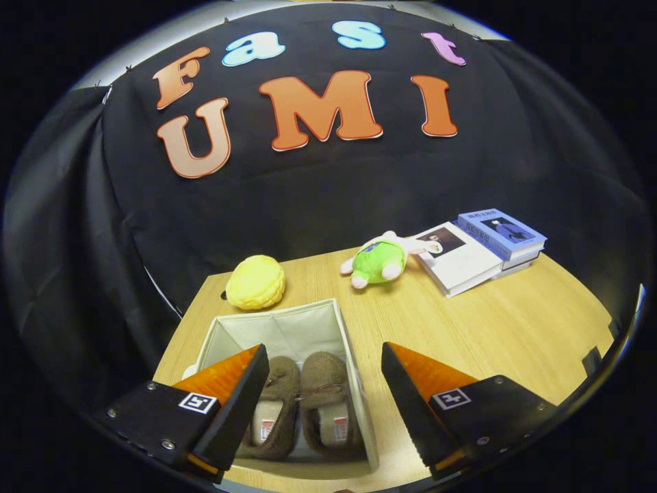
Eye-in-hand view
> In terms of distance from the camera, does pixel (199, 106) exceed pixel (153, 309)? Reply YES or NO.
NO.
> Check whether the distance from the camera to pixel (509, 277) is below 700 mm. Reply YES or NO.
YES.
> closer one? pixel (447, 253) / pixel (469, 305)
Pixel (469, 305).
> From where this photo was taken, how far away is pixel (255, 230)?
775 mm.
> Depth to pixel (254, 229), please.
772 mm.
